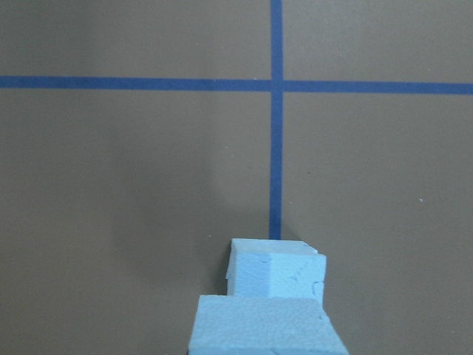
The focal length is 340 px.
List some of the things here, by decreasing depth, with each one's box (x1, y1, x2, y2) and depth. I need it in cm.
1. light blue foam block: [226, 238, 326, 304], 21.8 cm
2. light blue foam block: [188, 295, 348, 355], 13.9 cm

